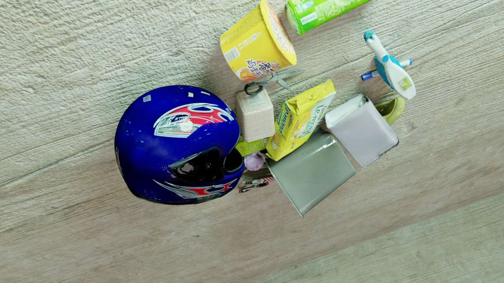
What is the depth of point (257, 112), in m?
0.89
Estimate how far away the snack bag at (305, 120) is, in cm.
100.0
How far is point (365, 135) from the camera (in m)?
1.05
